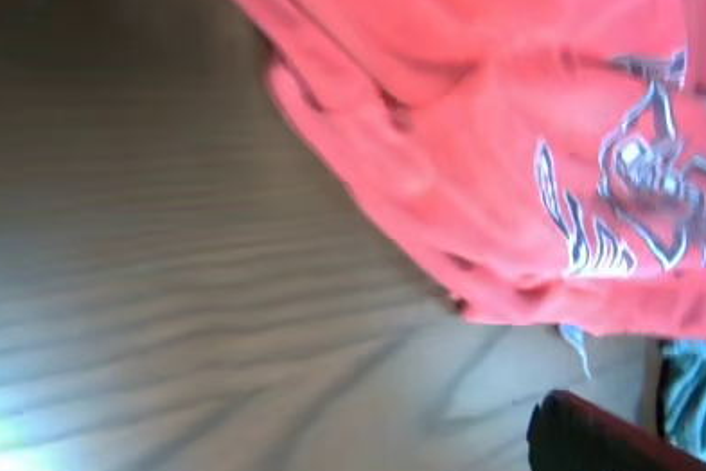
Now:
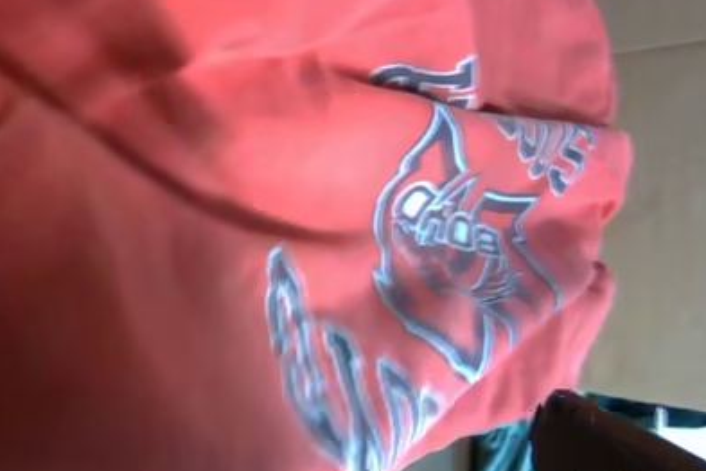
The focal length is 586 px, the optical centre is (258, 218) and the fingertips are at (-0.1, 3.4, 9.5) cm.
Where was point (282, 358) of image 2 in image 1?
[541, 187]
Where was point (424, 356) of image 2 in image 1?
[627, 231]
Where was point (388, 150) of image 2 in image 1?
[613, 109]
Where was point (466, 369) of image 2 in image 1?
[661, 255]
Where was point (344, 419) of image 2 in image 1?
[569, 226]
